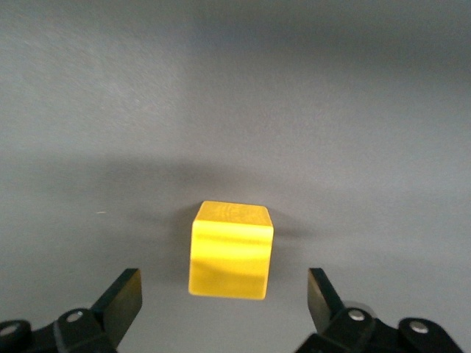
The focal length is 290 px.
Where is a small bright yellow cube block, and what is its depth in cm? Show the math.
Position in the image: (231, 233)
Edge pixels: (191, 247), (270, 253)
Span in the image = sqrt((270 - 191)^2 + (253 - 247)^2) = 79 px
Physical span ≈ 4.8 cm
Depth = focal length * physical span / span in the image = 290 * 4.8 / 79 = 17.6 cm
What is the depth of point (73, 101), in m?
0.205
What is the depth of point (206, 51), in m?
0.201
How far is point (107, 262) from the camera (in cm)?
22.6
